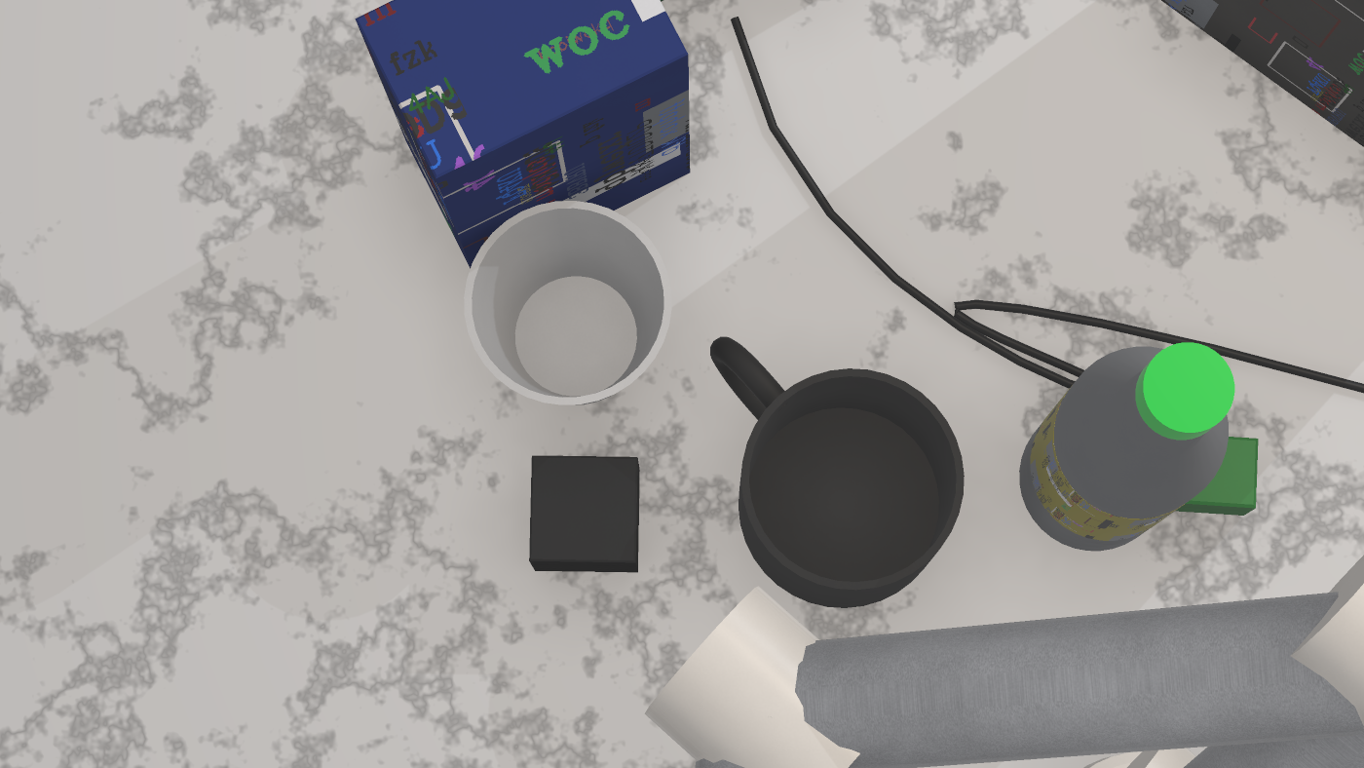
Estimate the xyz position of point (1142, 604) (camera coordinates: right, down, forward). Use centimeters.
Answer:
(18.6, 8.9, 115.3)

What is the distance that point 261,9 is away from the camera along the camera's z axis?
119.5 cm

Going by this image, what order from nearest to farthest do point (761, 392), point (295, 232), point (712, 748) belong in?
point (712, 748)
point (761, 392)
point (295, 232)

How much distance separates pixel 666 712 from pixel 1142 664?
0.17 meters

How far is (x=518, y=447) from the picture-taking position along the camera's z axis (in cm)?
116.5

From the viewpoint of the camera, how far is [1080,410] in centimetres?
101.3

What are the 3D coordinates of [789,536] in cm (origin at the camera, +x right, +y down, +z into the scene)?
(4.4, 6.2, 115.4)

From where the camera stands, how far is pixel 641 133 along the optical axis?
3.540 ft

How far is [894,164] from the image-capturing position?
118.3 centimetres

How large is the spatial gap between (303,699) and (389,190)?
21.2 centimetres

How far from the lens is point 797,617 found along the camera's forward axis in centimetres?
115.3

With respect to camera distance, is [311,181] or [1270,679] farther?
[311,181]

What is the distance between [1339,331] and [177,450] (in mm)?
478

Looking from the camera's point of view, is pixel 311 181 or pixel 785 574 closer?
pixel 785 574

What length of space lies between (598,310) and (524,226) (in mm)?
74

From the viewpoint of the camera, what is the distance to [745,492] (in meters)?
1.08

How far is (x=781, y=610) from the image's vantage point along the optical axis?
0.98 metres
